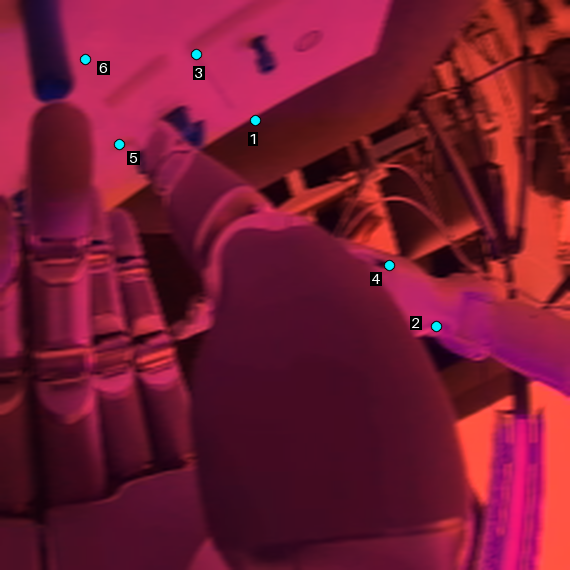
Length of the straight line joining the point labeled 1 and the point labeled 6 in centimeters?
My estimate is 24.5 cm.
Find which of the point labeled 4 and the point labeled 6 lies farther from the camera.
The point labeled 4 is more distant.
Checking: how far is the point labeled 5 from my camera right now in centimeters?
It's 23.4 cm away.
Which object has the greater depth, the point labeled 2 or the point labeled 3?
Looks like the point labeled 2.
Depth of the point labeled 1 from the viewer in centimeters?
The point labeled 1 sits about 36.1 cm away.
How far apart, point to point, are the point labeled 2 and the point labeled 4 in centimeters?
Looks like 14.3 cm.
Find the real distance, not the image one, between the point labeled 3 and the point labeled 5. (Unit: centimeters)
Just about 10.1 cm.
